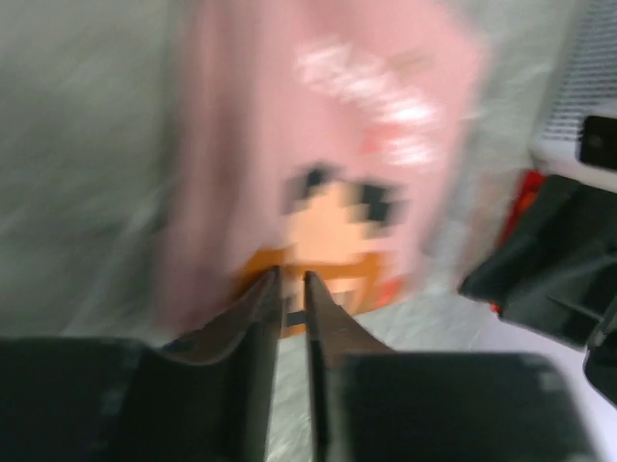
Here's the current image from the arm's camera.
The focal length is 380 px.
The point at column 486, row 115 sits 0.396 meters from the camera.
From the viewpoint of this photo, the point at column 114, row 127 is 0.123 meters away.
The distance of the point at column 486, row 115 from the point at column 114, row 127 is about 0.382 meters.
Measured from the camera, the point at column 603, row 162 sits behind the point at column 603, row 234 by 0.034 meters.
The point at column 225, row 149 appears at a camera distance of 0.156 meters.
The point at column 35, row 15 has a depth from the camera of 0.100 meters.
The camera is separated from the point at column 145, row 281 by 0.149 meters.
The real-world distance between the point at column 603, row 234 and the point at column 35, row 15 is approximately 0.286 meters.
